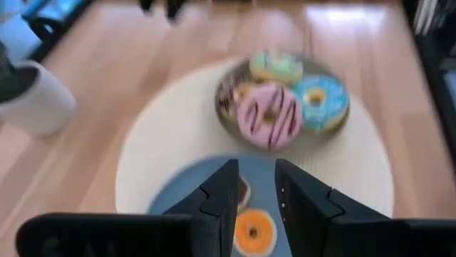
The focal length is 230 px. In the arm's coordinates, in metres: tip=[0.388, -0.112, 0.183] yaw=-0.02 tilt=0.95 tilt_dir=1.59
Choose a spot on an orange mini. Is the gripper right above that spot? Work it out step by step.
Orange mini: at (254, 232)
Going straight down, the gripper lands at: (248, 236)
Gap right in the picture ≈ 0.007 m
Gap up in the picture ≈ 0.004 m
Picture right, in the arm's axes = (cos(yaw), sin(yaw)) = (cos(-0.02), sin(-0.02)) = (1.000, -0.020)
Picture up, in the arm's axes = (-sin(yaw), cos(yaw)) = (0.020, 1.000)
Move = gap right × picture right + gap up × picture up = 0.007 × (1.000, -0.020) + 0.004 × (0.020, 1.000) = (0.007, 0.004) m
Target = tip + move = (0.388, -0.112) + (0.007, 0.004) = (0.395, -0.108) m
Distance to move = √(0.007² + 0.004²) = 0.008 m
Lined up (within 0.02 m)? 0.008 < 0.02, so yes
